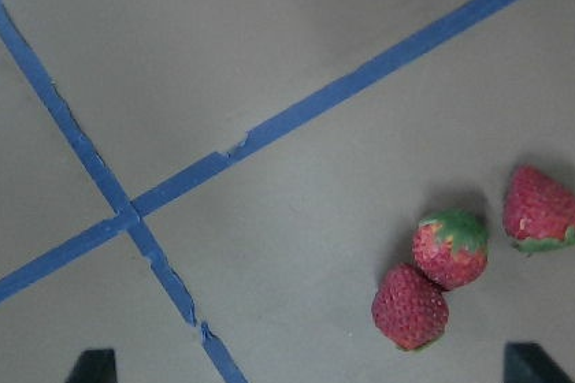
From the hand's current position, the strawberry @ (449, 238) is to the right.
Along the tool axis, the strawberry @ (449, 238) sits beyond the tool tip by 0.11 metres.
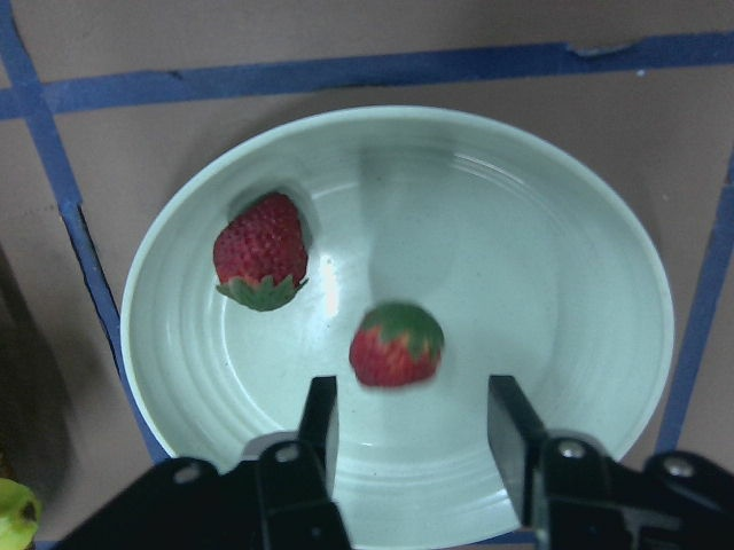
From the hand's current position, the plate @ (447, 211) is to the right.
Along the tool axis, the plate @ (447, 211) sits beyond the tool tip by 0.04 metres.
